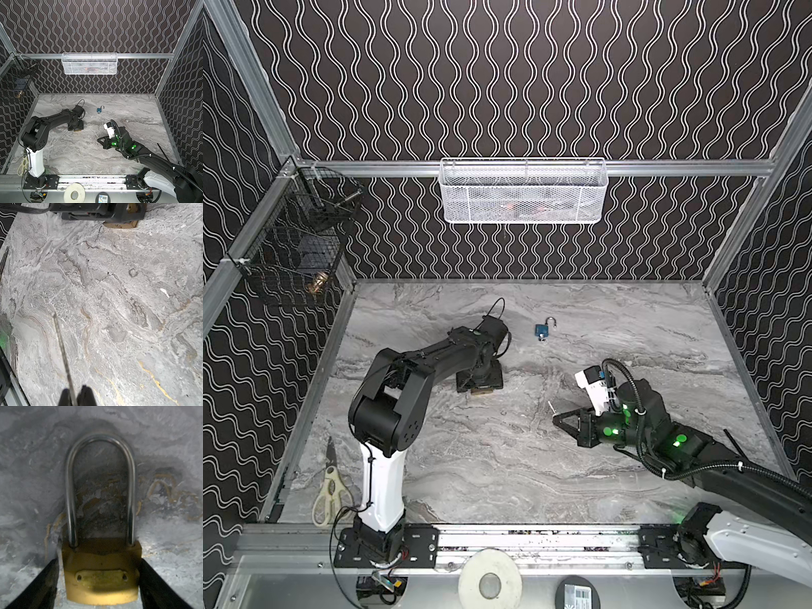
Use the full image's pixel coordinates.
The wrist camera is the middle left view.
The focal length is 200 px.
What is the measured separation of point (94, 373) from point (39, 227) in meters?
0.348

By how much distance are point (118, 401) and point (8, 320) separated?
30.4 cm

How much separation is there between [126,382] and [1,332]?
0.322 metres

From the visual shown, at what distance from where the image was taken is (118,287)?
0.283m

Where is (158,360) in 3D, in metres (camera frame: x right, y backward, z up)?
(0.058, -0.231, -0.055)

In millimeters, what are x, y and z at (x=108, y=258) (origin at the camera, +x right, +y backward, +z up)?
(8, -307, 67)

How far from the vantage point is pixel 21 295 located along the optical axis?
16.92 inches

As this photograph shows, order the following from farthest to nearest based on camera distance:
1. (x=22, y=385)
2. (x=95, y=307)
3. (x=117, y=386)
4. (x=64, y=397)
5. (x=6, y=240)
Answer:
(x=6, y=240) > (x=22, y=385) > (x=95, y=307) > (x=117, y=386) > (x=64, y=397)

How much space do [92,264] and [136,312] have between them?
11.0cm

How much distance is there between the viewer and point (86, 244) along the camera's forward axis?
1.129ft

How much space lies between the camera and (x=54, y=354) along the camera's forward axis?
326 millimetres

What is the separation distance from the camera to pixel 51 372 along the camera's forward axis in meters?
0.320

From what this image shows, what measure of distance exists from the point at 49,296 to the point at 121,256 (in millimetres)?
156

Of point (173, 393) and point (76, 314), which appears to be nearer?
point (173, 393)

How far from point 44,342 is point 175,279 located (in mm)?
229

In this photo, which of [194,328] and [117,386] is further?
[117,386]

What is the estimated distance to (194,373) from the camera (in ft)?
0.686

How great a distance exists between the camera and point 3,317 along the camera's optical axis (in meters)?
0.453

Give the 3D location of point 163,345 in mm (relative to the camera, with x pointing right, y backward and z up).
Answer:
(64, -231, -40)

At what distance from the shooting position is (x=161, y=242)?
0.855 ft

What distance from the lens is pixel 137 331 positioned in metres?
0.253

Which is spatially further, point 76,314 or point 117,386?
point 76,314

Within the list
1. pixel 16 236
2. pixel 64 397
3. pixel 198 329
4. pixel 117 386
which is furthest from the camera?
pixel 16 236
